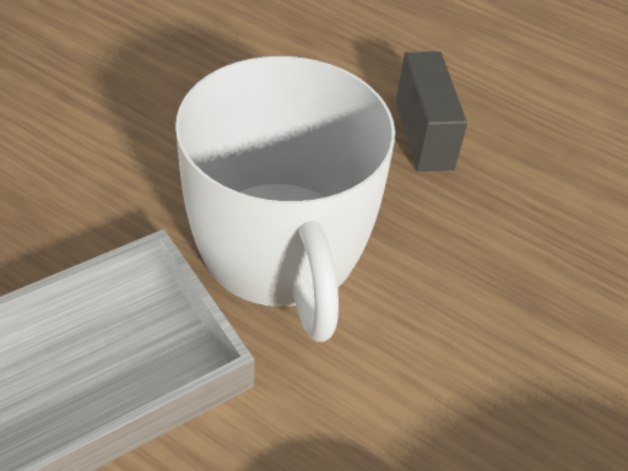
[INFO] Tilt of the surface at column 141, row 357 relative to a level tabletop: 0 degrees
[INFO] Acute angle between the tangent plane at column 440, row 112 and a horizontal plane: 0 degrees
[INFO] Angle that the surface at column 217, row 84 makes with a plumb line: 0 degrees
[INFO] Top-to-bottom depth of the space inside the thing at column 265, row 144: 0.080 meters
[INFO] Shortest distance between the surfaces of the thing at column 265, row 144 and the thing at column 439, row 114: 0.048 meters
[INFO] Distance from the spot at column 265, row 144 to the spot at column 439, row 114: 0.096 meters
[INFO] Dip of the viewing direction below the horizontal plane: 49 degrees
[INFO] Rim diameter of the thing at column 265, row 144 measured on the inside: 0.095 meters
